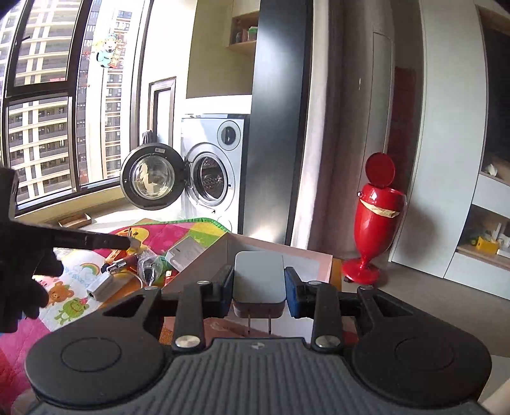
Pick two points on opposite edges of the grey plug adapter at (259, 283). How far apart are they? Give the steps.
Physical size ≈ 3.8 cm
Edges: (258, 318), (261, 251)
Size in pixels = √((261 − 258)² + (318 − 251)²) = 67 px
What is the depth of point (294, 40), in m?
1.001
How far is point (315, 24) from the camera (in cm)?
90.3
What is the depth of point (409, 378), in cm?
3.7
